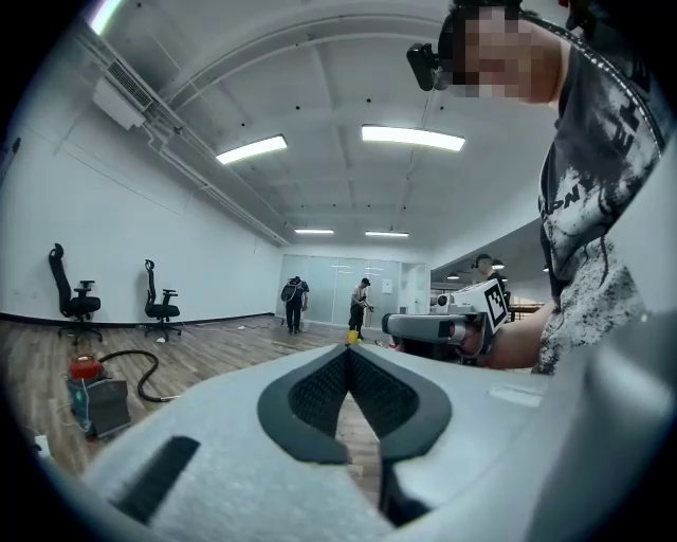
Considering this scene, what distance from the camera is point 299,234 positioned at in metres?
6.151

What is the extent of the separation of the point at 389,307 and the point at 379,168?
401.8 cm

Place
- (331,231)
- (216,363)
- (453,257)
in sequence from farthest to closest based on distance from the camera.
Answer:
(331,231)
(453,257)
(216,363)

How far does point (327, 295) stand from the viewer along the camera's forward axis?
5.516 meters

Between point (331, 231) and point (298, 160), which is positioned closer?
point (298, 160)

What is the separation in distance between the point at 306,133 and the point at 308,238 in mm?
3989

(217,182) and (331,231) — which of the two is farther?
(331,231)

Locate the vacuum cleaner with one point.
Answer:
(94, 397)

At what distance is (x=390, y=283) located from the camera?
520.1cm

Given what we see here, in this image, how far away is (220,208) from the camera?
10.803ft

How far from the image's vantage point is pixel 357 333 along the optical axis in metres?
3.312

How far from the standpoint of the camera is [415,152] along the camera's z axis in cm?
251.3

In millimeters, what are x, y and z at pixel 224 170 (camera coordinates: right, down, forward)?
(-2486, -2112, 2700)

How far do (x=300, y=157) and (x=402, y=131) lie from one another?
232.2 centimetres

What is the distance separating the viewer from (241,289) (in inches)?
165.52

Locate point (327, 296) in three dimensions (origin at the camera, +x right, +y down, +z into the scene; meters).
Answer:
(-0.444, 0.982, 5.511)

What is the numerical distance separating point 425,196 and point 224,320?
6.175 m

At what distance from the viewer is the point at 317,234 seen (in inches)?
237.11
